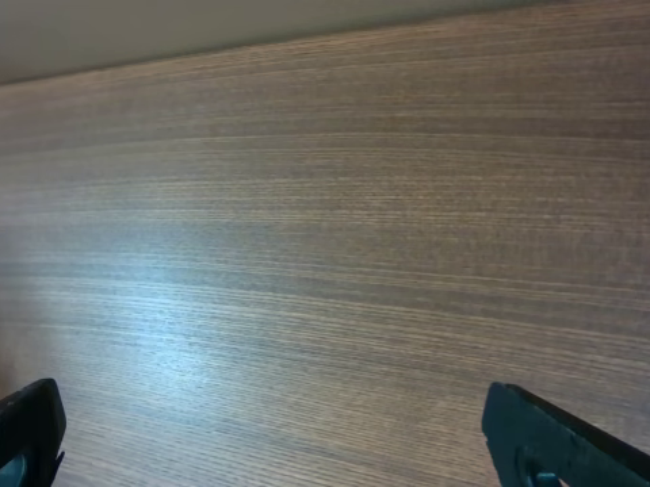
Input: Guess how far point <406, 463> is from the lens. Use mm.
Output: approximately 262mm
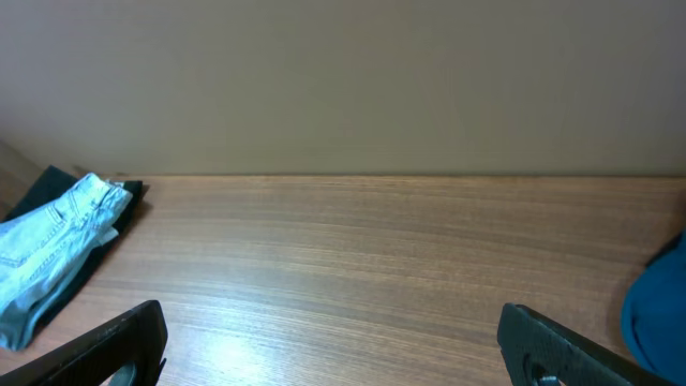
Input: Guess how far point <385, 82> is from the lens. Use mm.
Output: approximately 406mm
